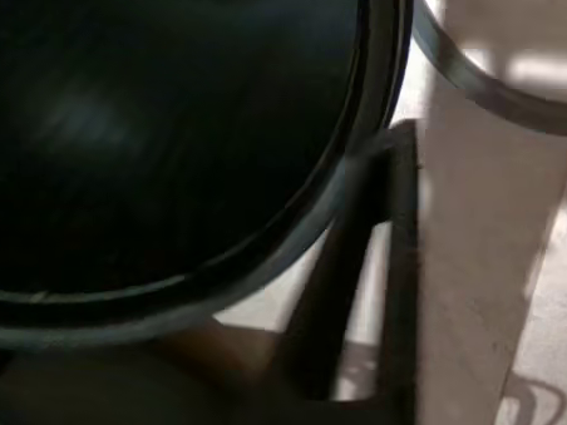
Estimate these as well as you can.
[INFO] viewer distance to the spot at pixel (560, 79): 47.3 cm
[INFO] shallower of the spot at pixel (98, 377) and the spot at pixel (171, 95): the spot at pixel (171, 95)
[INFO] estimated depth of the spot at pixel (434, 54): 48.1 cm
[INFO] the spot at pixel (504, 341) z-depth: 61.1 cm
